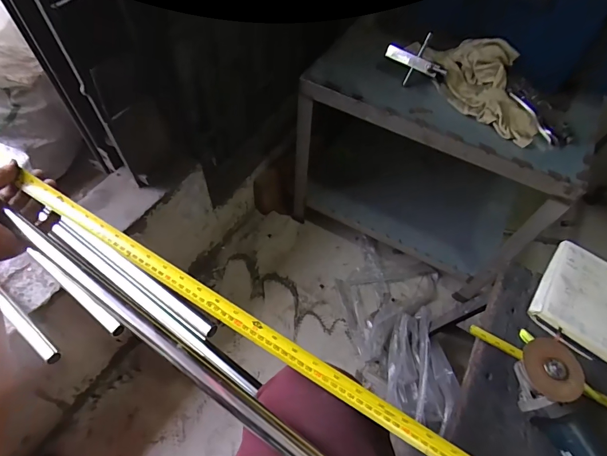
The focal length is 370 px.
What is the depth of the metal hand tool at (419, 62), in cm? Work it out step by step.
Edges: (385, 52), (431, 38)
Actual span across the view ~ 10.3 cm
Span in the image = sqrt((431 - 385)**2 + (52 - 38)**2) = 48 px
Depth = focal length * actual span / span in the image = 370 * 10.3 / 48 = 79.4 cm
